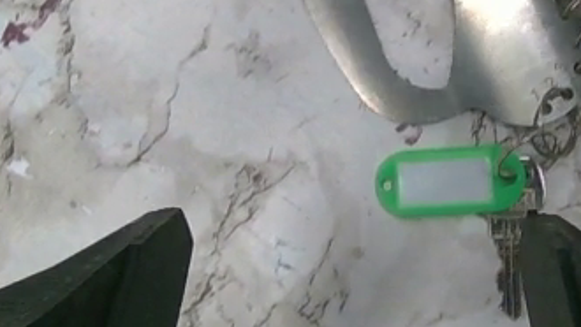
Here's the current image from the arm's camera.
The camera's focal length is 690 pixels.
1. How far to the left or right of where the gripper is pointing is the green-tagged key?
Right: 37 mm
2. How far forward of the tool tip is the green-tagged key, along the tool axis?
About 57 mm
